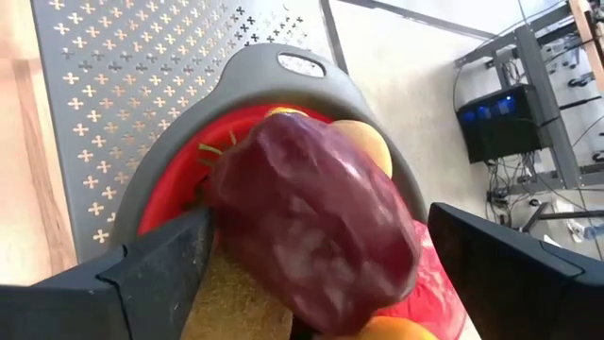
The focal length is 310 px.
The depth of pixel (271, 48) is 6.8 in.
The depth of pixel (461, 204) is 84.1 in.
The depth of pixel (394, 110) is 75.3 in.
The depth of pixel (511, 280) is 2.8 in.
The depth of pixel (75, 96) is 7.2 in.
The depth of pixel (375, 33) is 77.3 in.
